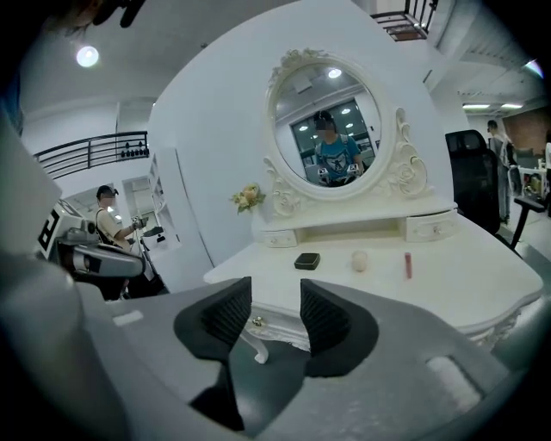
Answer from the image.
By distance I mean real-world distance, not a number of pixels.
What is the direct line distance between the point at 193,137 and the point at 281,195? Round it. 106 cm
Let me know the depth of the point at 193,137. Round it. 97 cm
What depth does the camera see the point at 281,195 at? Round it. 63 cm
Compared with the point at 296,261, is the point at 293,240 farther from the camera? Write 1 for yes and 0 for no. 1
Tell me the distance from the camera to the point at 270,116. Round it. 53 cm
